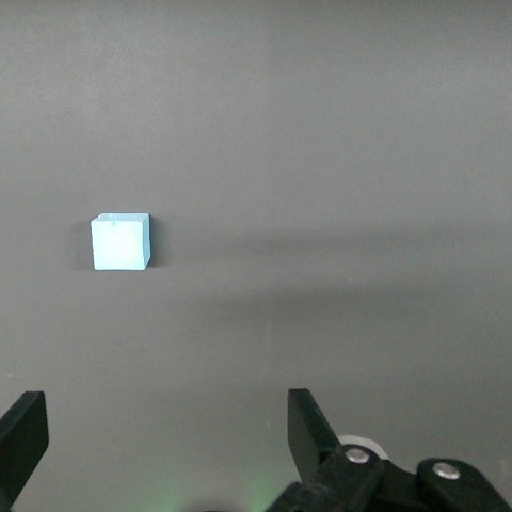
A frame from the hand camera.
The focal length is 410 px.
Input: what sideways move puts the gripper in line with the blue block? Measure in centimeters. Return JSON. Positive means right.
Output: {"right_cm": -7.7}
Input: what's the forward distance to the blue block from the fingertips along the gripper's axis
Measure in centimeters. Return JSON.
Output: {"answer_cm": 32.1}
